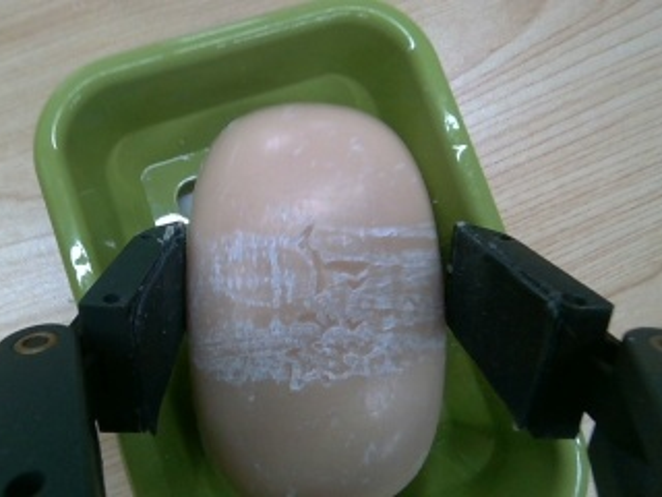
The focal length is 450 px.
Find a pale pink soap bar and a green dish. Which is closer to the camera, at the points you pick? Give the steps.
Pale pink soap bar: pixel (317, 297), depth ≈ 7.8 cm
Green dish: pixel (137, 112), depth ≈ 10.6 cm
Comparison: 7.8 < 10.6
Closer: pale pink soap bar
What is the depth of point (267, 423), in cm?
7.7
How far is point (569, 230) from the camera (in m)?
0.137
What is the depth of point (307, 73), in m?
0.112
